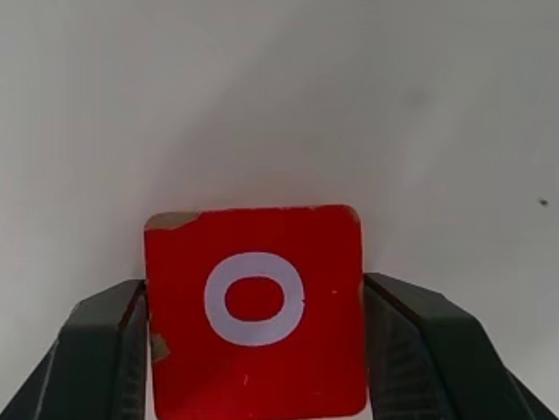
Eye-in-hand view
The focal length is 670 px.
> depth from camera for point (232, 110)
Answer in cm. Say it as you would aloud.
Eleven centimetres.
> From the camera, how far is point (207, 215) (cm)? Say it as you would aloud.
Nine centimetres.
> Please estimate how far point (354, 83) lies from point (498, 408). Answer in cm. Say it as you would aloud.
Six centimetres.
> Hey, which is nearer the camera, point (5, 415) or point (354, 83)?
Point (5, 415).
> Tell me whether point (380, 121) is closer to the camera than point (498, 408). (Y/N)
N.
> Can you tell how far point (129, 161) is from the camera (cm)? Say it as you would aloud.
Ten centimetres.
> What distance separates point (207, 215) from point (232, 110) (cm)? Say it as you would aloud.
Two centimetres.
